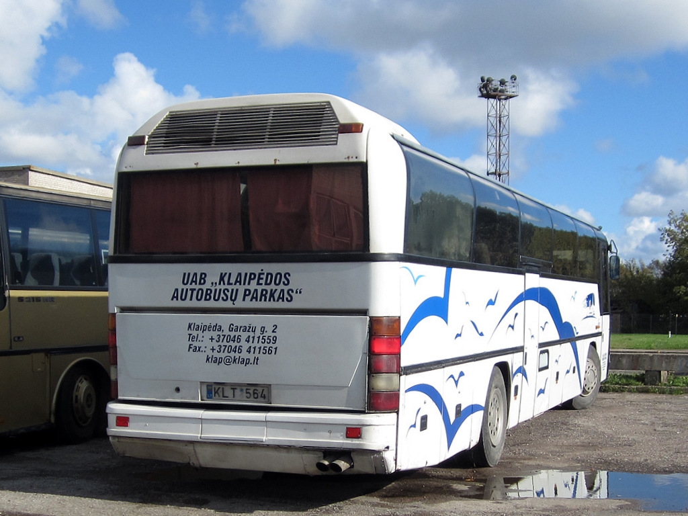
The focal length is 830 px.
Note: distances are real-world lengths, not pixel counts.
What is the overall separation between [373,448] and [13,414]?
513 cm

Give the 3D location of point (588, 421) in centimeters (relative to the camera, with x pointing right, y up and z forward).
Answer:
(372, -249, 1262)

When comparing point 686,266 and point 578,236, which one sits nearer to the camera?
point 578,236

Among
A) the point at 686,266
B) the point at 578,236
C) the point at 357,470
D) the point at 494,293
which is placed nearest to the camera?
the point at 357,470

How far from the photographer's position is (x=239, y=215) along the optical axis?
705cm

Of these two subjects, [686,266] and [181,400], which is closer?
[181,400]

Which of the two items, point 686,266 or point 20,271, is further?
point 686,266

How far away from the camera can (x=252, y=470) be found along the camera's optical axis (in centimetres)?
712

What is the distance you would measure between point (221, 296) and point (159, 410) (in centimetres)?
110

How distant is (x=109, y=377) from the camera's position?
11.2 m

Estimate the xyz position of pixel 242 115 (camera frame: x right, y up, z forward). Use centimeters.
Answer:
(-88, 124, 720)

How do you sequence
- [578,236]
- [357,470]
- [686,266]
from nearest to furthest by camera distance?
[357,470] → [578,236] → [686,266]

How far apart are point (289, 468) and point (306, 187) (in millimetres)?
2293

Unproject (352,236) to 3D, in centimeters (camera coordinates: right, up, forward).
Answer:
(7, 18, 666)

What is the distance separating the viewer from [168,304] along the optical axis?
283 inches

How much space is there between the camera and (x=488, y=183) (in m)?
9.53

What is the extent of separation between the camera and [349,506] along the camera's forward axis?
23.4 feet

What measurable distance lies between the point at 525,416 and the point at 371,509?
159 inches

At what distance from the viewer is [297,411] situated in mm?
6742

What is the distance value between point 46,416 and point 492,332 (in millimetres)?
5449

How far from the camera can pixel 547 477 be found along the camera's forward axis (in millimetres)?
8594

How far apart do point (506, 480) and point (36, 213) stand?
639 centimetres

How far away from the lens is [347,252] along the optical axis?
664 centimetres
